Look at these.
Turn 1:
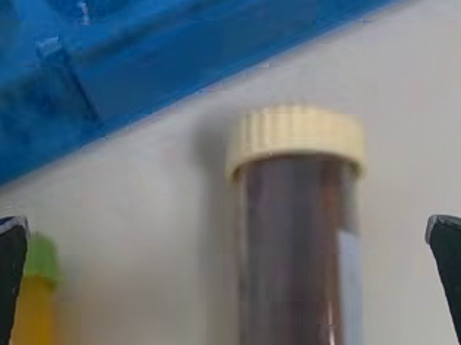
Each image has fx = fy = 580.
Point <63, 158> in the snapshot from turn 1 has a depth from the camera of 16.8 centimeters.
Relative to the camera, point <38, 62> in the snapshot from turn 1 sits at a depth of 13.0 centimeters.
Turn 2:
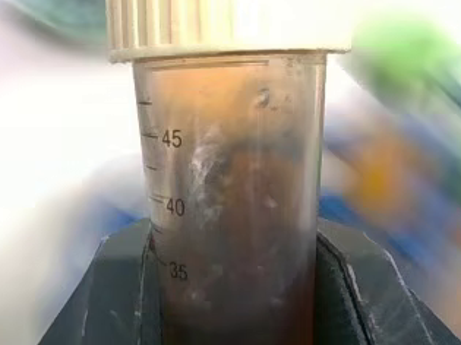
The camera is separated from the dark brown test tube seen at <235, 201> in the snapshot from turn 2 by 7.4 centimeters.
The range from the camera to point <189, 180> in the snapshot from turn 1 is 16.3 centimeters.
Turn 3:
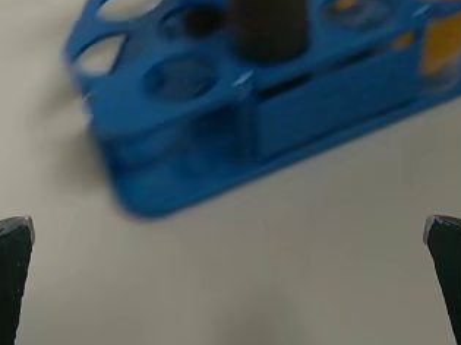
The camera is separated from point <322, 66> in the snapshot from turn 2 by 7.8 centimeters.
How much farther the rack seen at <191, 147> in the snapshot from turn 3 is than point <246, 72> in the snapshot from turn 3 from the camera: 3.1 centimeters.
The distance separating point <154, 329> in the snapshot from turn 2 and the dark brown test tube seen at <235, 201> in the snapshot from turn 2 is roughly 2.0 centimeters.
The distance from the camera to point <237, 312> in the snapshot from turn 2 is 7.7 centimeters.
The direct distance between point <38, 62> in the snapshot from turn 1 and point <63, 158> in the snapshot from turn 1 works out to 4.4 centimeters.
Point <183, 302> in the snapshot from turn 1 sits 15.1 centimeters from the camera.
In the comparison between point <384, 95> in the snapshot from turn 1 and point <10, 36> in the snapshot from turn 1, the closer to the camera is point <10, 36> in the snapshot from turn 1.
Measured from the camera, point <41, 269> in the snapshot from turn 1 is 13.8 centimeters away.
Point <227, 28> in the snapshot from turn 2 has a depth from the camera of 6.8 centimeters.
